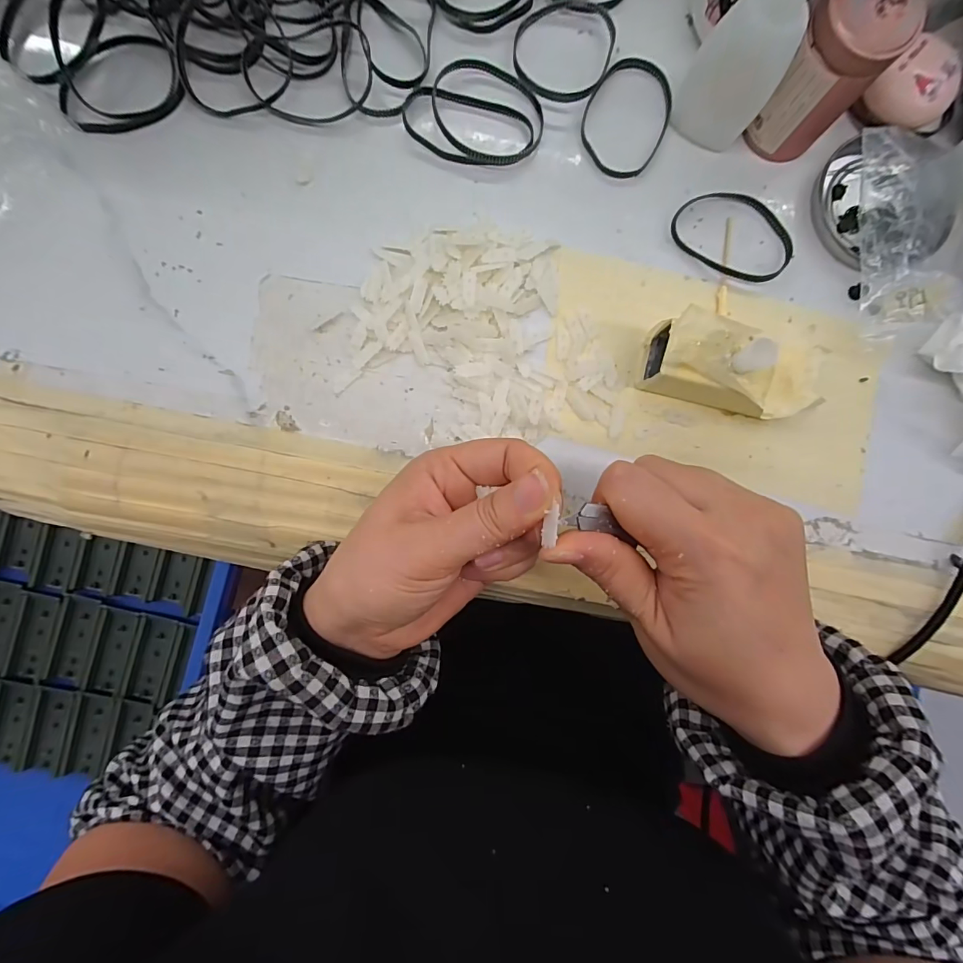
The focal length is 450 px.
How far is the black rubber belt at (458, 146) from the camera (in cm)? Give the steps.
Edge pixels: (402, 114), (536, 149)
Real size: about 7.8 cm
Size in the image = sqrt((536 - 402)^2 + (149 - 114)^2) = 138 px
Distance from the camera = focal length * real size / size in the image = 450 * 7.8 / 138 = 25.4 cm
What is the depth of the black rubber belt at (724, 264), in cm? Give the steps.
Edge pixels: (671, 238), (791, 238)
Real size: about 7.0 cm
Size in the image = 791 - 671 = 120 px
Distance from the camera = focal length * real size / size in the image = 450 * 7.0 / 120 = 26.2 cm
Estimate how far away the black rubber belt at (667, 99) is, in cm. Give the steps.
Edge pixels: (625, 57), (625, 179)
Real size: about 7.0 cm
Size in the image = 179 - 57 = 122 px
Distance from the camera = focal length * real size / size in the image = 450 * 7.0 / 122 = 25.8 cm
